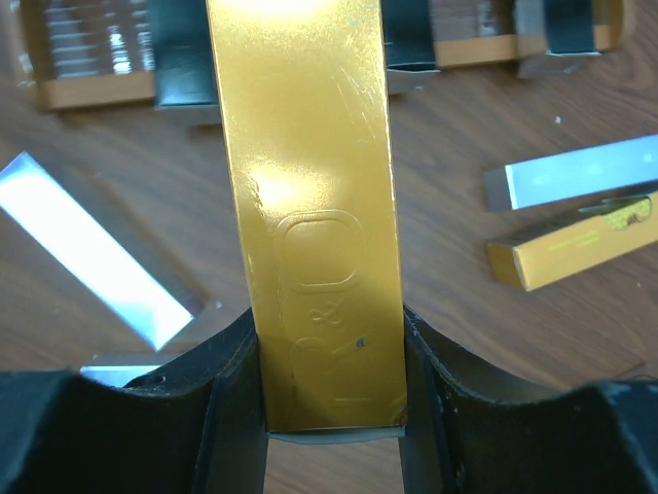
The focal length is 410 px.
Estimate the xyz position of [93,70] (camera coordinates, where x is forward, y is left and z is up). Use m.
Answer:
(0.319, 0.195, 0.146)

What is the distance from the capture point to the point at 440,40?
351 mm

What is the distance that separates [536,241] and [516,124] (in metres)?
0.117

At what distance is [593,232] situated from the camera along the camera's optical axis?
0.335 meters

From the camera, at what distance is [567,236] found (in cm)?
33.2

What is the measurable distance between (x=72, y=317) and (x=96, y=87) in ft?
0.607

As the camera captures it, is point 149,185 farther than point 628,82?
No

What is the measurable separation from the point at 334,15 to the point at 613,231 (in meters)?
0.340

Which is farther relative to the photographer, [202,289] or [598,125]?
[598,125]

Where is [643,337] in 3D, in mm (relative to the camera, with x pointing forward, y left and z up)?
(402, -307, -84)

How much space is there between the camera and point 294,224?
100mm

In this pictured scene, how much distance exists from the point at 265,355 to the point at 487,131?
33.5 cm

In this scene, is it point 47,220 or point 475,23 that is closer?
point 47,220

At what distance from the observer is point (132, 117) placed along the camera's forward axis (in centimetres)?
33.0

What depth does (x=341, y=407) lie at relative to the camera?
0.106m

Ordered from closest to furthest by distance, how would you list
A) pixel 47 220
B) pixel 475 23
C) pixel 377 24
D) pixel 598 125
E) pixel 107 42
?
pixel 377 24 < pixel 47 220 < pixel 107 42 < pixel 475 23 < pixel 598 125

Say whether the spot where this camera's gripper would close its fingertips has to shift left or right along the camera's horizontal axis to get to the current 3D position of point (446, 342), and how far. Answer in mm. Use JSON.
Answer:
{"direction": "right", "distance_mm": 28}

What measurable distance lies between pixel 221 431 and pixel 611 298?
0.435 metres

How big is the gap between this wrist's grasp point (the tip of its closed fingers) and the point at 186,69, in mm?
205

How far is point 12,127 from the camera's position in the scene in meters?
0.319

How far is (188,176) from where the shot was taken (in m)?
0.338

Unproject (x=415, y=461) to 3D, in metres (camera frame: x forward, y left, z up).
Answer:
(0.091, -0.018, -0.047)

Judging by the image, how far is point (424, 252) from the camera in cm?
36.7

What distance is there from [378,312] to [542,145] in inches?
13.64

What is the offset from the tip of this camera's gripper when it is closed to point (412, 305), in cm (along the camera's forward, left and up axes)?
(22.0, -7.0, -2.9)

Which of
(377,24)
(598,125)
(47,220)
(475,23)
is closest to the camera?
(377,24)

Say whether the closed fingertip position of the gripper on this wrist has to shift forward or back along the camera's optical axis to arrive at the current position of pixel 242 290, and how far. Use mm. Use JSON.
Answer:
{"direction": "forward", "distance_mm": 200}
